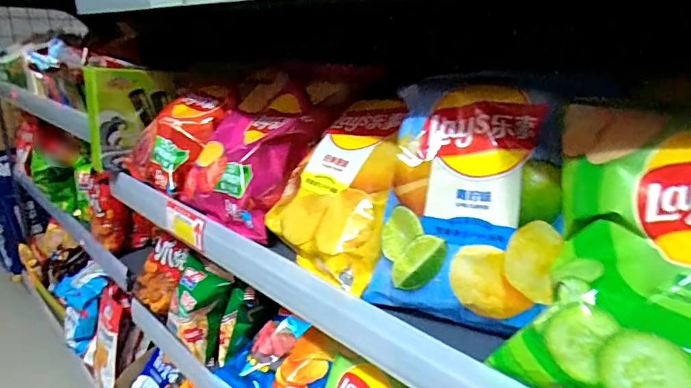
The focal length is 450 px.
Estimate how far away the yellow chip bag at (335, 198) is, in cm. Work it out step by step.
Endpoints: (403, 101), (305, 268)
Actual size ≈ 17.8 cm
Size in pixels = √((403 − 305)² + (268 − 101)²) = 194 px
Depth = focal length × actual size / size in pixels = 450 × 17.8 / 194 = 41.3 cm
